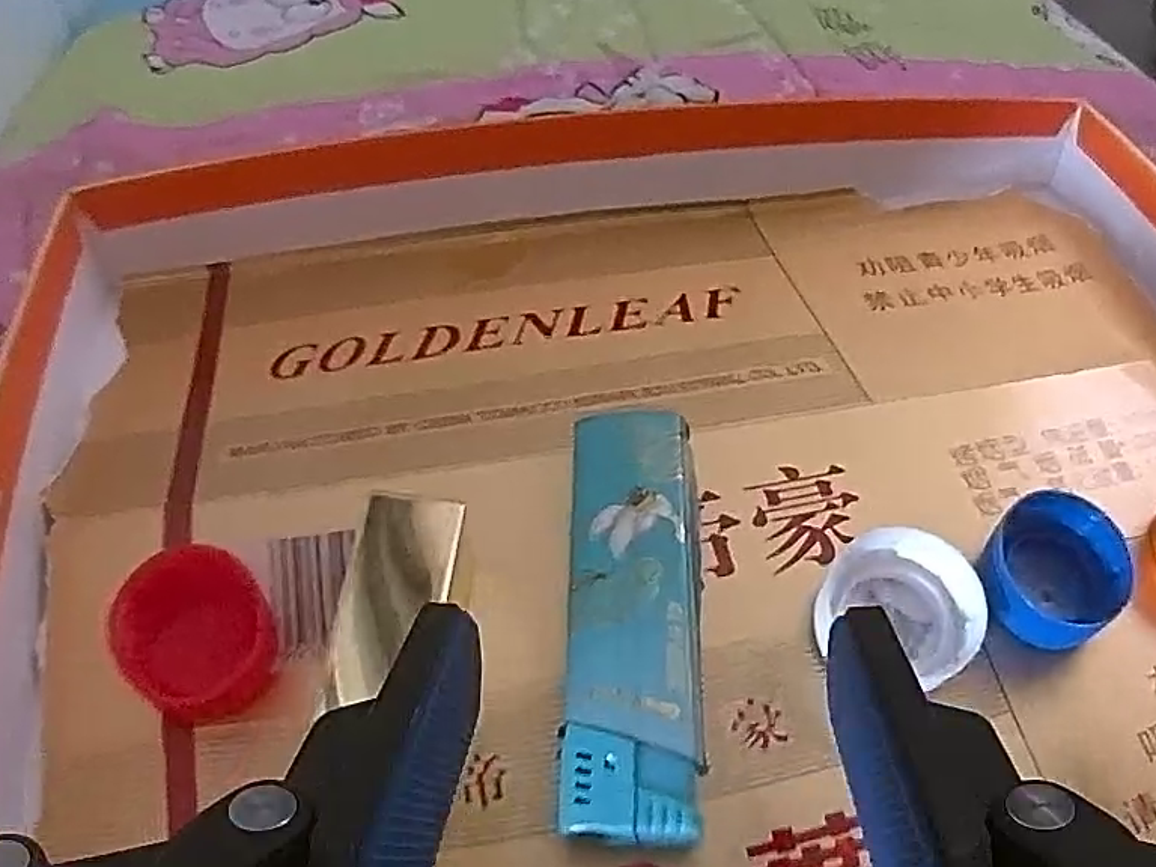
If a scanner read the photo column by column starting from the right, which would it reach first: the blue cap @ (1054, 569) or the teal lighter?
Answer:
The blue cap.
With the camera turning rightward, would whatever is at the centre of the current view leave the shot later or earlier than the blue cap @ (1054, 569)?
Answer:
Earlier.
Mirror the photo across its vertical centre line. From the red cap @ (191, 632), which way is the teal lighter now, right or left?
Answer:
Left.
